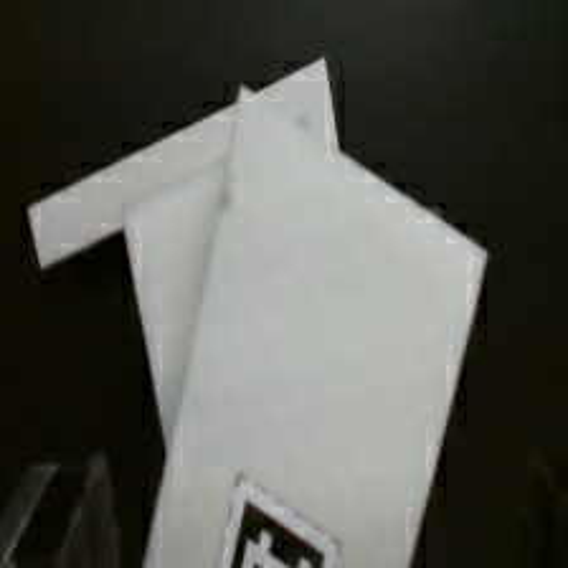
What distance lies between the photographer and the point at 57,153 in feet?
0.82

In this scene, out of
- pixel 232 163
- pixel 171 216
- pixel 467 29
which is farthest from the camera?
pixel 467 29

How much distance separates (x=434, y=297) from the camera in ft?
0.29

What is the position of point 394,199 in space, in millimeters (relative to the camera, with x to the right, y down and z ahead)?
(23, -10, 87)

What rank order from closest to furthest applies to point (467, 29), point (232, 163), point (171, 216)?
point (232, 163), point (171, 216), point (467, 29)

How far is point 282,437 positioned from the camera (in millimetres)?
91

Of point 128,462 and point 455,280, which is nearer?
point 455,280

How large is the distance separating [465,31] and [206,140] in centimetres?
16.1

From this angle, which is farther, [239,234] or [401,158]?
[401,158]

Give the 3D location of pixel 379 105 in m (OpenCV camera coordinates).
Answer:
(0.057, -0.061, 0.249)

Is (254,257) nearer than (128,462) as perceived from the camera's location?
Yes

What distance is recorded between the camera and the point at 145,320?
0.12 m

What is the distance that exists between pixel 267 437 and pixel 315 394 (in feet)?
0.04

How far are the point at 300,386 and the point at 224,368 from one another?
1.7 centimetres

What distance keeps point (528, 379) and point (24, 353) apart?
326 millimetres

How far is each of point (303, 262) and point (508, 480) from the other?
242 mm

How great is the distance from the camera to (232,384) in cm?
9.0

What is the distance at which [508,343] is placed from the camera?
0.855 ft

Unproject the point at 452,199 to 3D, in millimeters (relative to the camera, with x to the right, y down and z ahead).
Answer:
(104, -29, 254)

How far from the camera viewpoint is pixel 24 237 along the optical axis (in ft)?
0.83

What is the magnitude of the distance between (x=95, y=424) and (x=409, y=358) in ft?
0.77

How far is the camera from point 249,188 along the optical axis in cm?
8.8

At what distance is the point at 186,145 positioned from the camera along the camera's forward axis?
22.3 cm
